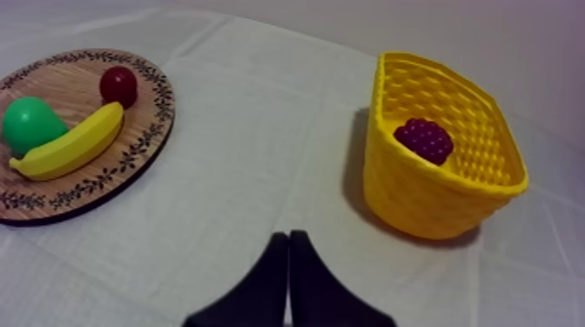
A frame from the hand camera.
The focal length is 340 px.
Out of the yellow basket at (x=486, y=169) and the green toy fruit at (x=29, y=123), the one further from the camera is the yellow basket.
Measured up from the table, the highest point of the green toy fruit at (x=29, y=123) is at 6 centimeters.
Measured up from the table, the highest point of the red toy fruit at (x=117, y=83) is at 4 centimeters.
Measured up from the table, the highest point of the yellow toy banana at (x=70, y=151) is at 4 centimeters.
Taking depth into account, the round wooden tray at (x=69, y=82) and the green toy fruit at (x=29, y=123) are 15 centimeters apart.
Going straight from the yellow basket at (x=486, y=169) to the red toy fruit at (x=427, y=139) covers 8 centimeters.
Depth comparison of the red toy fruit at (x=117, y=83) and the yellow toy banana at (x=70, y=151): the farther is the red toy fruit.
